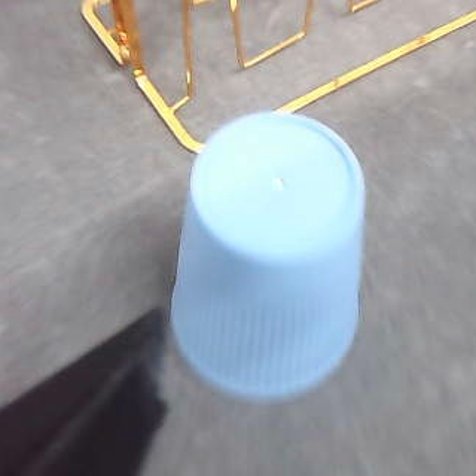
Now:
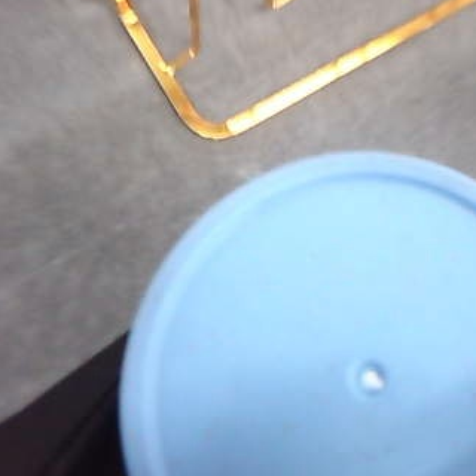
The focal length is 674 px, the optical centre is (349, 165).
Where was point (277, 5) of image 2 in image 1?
[247, 66]
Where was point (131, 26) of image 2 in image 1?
[143, 84]
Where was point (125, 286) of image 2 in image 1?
[137, 254]
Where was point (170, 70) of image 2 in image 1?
[171, 111]
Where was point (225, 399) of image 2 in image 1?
moved
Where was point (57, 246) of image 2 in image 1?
[85, 228]
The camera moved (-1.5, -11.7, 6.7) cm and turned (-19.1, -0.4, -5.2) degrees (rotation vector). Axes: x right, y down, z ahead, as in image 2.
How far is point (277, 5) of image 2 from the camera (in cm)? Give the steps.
In image 1: (247, 66)
Lens distortion: small
Corrected for the turn = (247, 66) rotated by (19.1, 0.4, 5.2) degrees = (262, -195)
Parallax in y = -195 − 5 = -200 px
Pixels from centre = -195 − 165 = -360 px
Depth = (focal length × move down − pixels from centre × move ahead) / parallax = (674 × (-11.7) − (-360) × 6.7) / (-200) = (-7885.8 − (-2412)) / (-200) = -5473.8 / (-200) = 27.4 cm
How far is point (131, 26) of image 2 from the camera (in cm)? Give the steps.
In image 1: (143, 84)
Lens distortion: small
Corrected for the turn = (143, 84) rotated by (19.1, 0.4, 5.2) degrees = (146, -184)
Parallax in y = -184 − 26 = -210 px
Pixels from centre = -184 − 165 = -349 px
Depth = (focal length × move down − pixels from centre × move ahead) / parallax = (674 × (-11.7) − (-349) × 6.7) / (-210) = (-7885.8 − (-2338.3)) / (-210) = -5547.5 / (-210) = 26.4 cm
